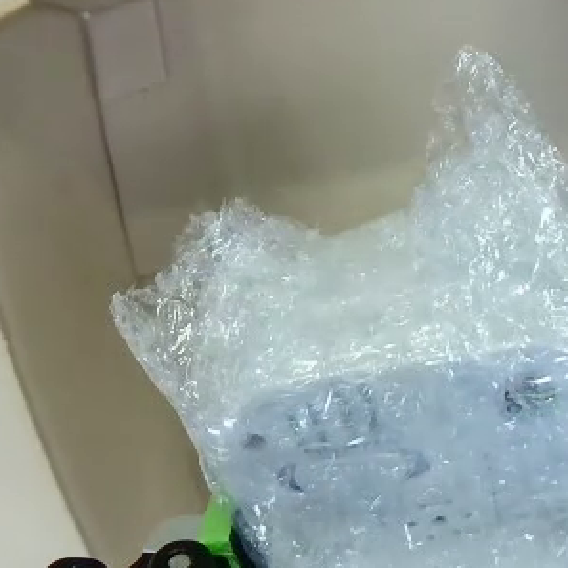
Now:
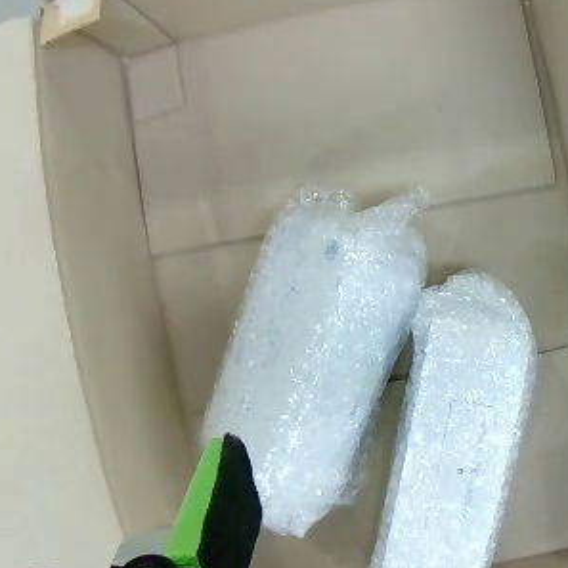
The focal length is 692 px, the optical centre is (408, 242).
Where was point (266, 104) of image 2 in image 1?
[281, 74]
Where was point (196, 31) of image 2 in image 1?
out of view
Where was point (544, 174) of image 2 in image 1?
out of view
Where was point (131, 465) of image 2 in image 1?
hidden
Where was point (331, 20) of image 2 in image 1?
out of view
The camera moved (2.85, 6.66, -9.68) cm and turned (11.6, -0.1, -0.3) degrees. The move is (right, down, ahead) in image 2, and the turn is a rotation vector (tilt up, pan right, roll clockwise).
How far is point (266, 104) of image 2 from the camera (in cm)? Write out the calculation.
Match in image 1: (281, 74)
Lens distortion: small
With the camera's turn undone = (281, 74) rotated by (-11.6, 0.1, 0.3) degrees = (286, 217)
Shift in y = 217 − 104 = 113 px
Pixels from centre = 217 − 242 = -25 px
Depth = (focal length × move down − pixels from centre × move ahead) ÷ shift = (692 × 6.66 − (-25) × (-9.68)) ÷ 113 = (4608.72 − 242) ÷ 113 = 4366.72 ÷ 113 = 38.6 cm
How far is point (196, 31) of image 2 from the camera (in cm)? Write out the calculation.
Match in image 1: out of view, so can't triangulate
Depth ≈ 37.8 cm
